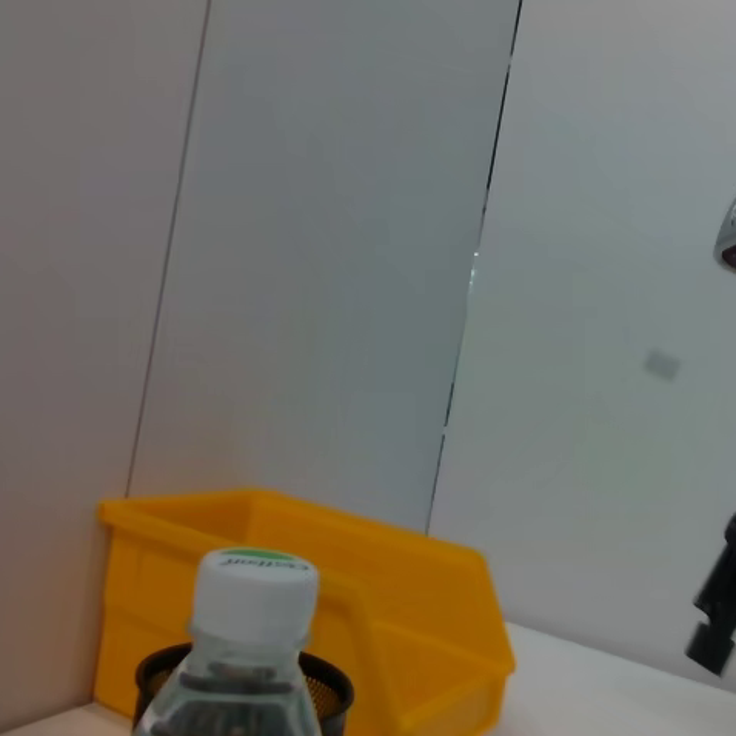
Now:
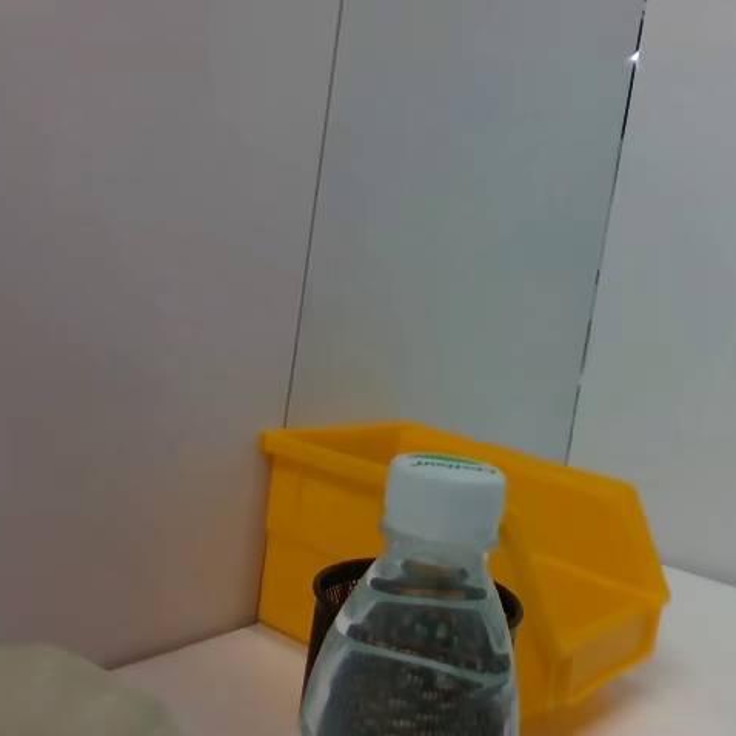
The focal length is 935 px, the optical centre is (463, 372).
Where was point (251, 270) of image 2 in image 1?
[95, 337]
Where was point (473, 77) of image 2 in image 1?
[335, 149]
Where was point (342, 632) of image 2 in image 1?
[147, 730]
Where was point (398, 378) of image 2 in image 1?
[252, 443]
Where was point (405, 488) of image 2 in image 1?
[213, 588]
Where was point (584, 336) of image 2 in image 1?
[447, 399]
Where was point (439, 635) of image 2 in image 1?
[241, 733]
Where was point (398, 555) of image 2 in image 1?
[205, 655]
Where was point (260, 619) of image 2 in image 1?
[96, 698]
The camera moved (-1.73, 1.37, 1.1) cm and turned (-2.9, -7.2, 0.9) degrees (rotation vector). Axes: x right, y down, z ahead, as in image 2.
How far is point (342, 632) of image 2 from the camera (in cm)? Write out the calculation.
Match in image 1: (147, 730)
Lens distortion: small
With the camera's turn undone = (147, 730) rotated by (2.9, 7.2, -0.9) degrees = (282, 670)
Parallax in x = 282 - 342 = -60 px
Pixels from centre = 282 - 463 = -181 px
Depth = (focal length * move right - pixels from centre * move ahead) / parallax = (935 * (-1.73) - (-181) * 1.1) / (-60) = (-1617.55 - (-199.1)) / (-60) = -1418.45 / (-60) = 23.6 cm
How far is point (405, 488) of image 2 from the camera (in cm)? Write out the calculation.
Match in image 1: (213, 588)
Lens distortion: small
With the camera's turn undone = (213, 588) rotated by (2.9, 7.2, -0.9) degrees = (340, 537)
Parallax in x = 340 - 405 = -65 px
Pixels from centre = 340 - 463 = -123 px
Depth = (focal length * move right - pixels from centre * move ahead) / parallax = (935 * (-1.73) - (-123) * 1.1) / (-65) = (-1617.55 - (-135.3)) / (-65) = -1482.25 / (-65) = 22.8 cm
